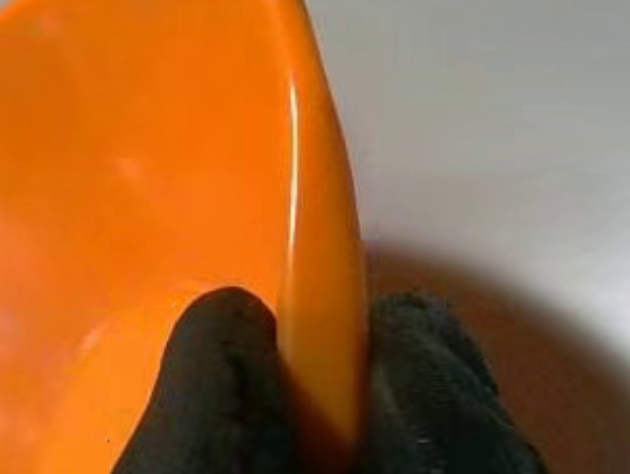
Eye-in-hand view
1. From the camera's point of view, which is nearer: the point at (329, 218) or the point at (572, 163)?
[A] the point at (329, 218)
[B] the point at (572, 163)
A
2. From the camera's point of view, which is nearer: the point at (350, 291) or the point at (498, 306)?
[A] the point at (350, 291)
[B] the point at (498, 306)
A
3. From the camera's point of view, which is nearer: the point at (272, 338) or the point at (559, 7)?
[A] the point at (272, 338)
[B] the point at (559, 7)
A
